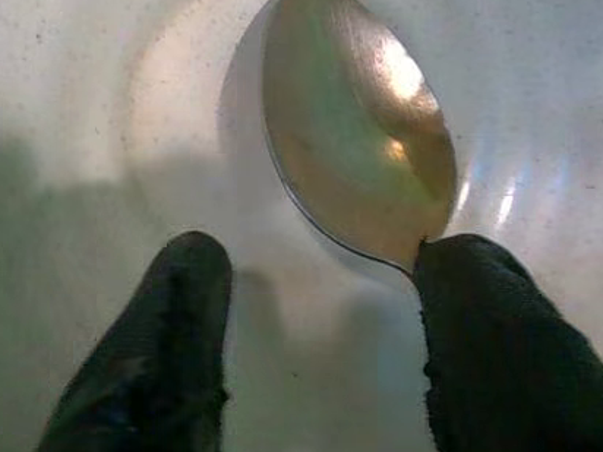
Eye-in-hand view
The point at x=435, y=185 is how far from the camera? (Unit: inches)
5.1 in
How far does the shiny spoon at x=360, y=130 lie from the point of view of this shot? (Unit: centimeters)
12.5 cm
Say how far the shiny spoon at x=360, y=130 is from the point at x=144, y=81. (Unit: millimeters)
45 mm
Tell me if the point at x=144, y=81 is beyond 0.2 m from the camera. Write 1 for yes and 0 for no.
0
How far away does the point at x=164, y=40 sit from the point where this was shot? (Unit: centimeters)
11.4 cm
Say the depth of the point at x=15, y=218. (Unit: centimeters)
9.3 cm
